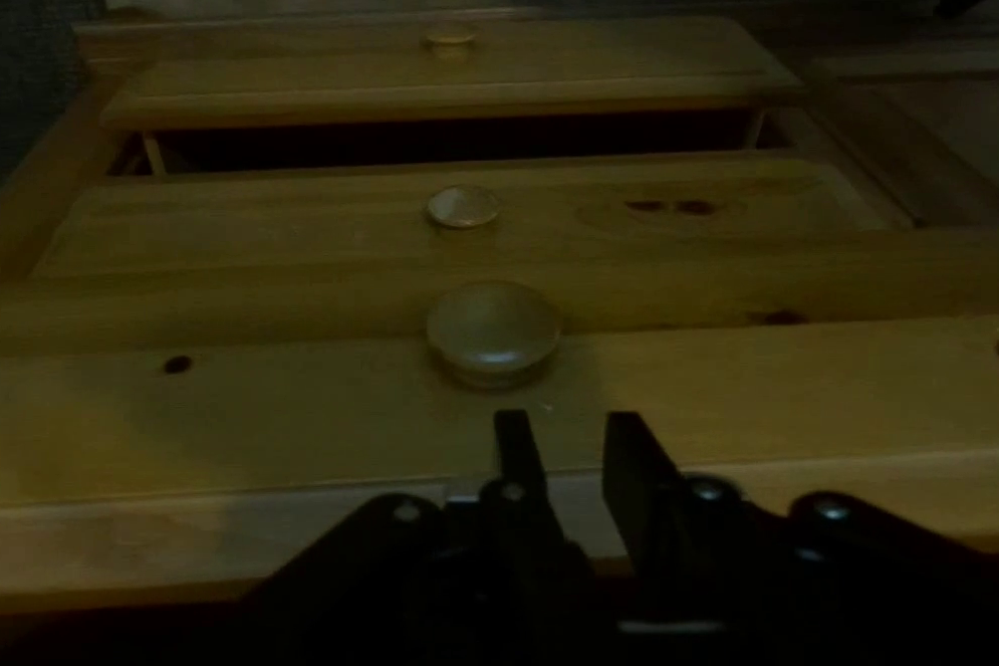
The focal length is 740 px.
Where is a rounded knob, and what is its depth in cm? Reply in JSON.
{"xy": [495, 319], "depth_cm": 24.2}
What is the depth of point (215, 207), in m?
0.482
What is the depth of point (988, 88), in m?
0.639
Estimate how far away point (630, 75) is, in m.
0.561
